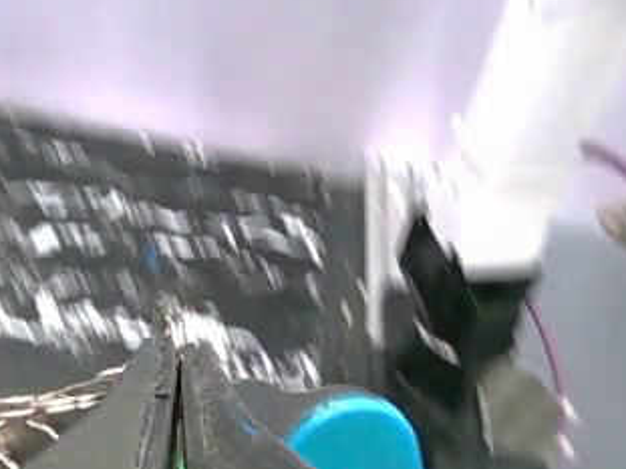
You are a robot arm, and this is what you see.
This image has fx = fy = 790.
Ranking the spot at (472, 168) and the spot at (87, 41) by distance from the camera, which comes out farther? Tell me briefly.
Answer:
Looks like the spot at (87, 41).
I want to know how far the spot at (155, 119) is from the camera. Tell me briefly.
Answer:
Estimated at 31.3 in.
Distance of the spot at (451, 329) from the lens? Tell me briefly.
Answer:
Around 20.8 in.
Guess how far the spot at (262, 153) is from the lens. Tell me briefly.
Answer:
Approximately 31.9 in.
